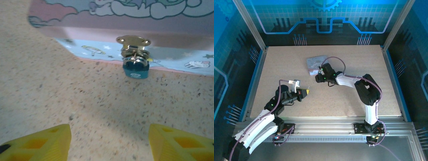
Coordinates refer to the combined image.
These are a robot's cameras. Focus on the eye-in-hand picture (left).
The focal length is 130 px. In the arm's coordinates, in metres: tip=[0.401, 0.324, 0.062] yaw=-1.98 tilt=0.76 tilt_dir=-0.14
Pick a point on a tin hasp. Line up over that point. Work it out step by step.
Tin hasp: at (134, 41)
Spot straight below the gripper: (120, 126)
Error right in the image ≈ 0.021 m
Error up in the image ≈ 0.057 m
Image right, in the arm's axes = (cos(yaw), sin(yaw)) = (cos(-1.98), sin(-1.98)) = (-0.398, -0.917)
Image up, in the arm's axes = (-sin(yaw), cos(yaw)) = (0.917, -0.398)
Move = error right × image right + error up × image up = 0.021 × (-0.398, -0.917) + 0.057 × (0.917, -0.398) = (0.044, -0.042) m
New position = tip + move = (0.401, 0.324) + (0.044, -0.042) = (0.445, 0.282) m
Distance to move = √(0.044² + (-0.042)²) = 0.061 m
Lined up before moving (within 0.02 m)? 0.061 ≥ 0.02, so no
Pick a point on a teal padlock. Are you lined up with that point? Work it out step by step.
Teal padlock: at (135, 69)
Spot straight below the gripper: (120, 126)
Error right in the image ≈ 0.020 m
Error up in the image ≈ 0.051 m
Image right, in the arm's axes = (cos(yaw), sin(yaw)) = (cos(-1.98), sin(-1.98)) = (-0.398, -0.917)
Image up, in the arm's axes = (-sin(yaw), cos(yaw)) = (0.917, -0.398)
Move = error right × image right + error up × image up = 0.020 × (-0.398, -0.917) + 0.051 × (0.917, -0.398) = (0.039, -0.039) m
New position = tip + move = (0.401, 0.324) + (0.039, -0.039) = (0.440, 0.285) m
Distance to move = √(0.039² + (-0.039)²) = 0.055 m
Lined up (within 0.02 m)? 0.055 ≥ 0.02, so no
